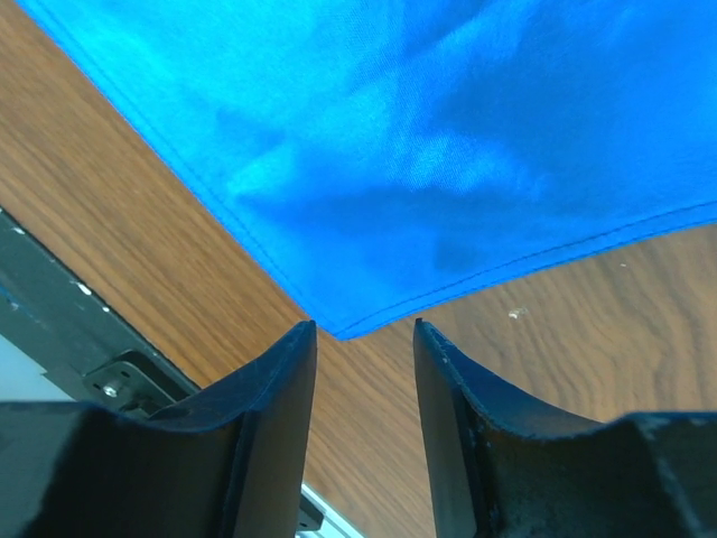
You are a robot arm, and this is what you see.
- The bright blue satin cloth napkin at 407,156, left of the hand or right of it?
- right
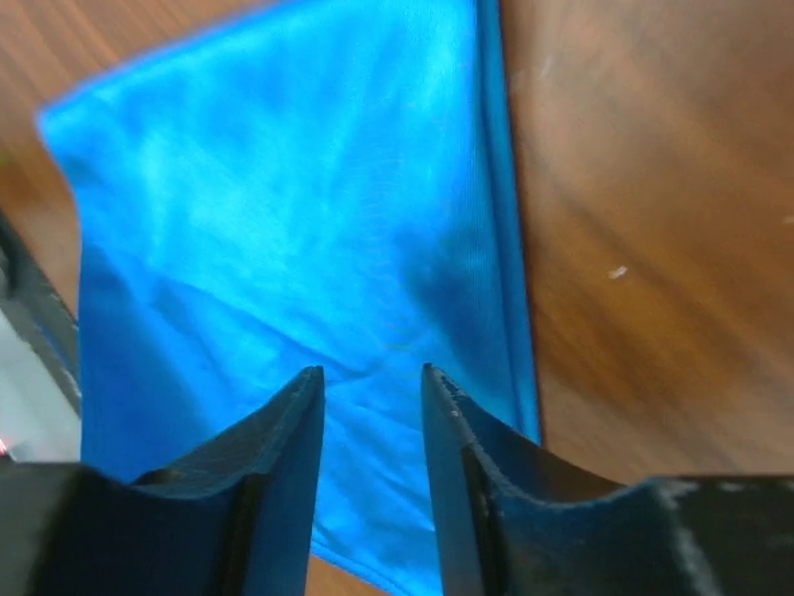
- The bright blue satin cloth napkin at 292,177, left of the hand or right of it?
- left
